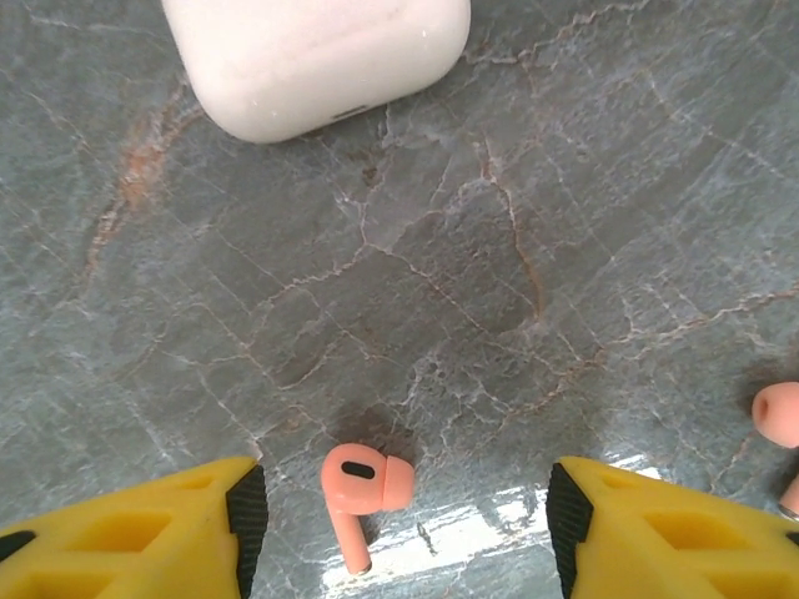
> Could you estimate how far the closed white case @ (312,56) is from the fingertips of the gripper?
approx. 8.3 cm
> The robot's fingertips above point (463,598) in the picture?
yes
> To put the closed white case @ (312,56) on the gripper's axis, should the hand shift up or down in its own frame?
up
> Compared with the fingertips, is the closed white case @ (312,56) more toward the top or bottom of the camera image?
top
